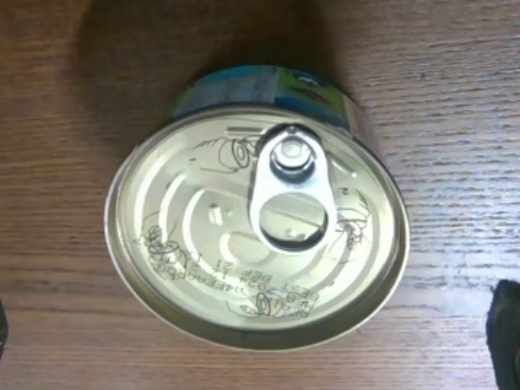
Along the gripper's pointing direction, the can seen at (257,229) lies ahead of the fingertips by 2.6 centimetres.
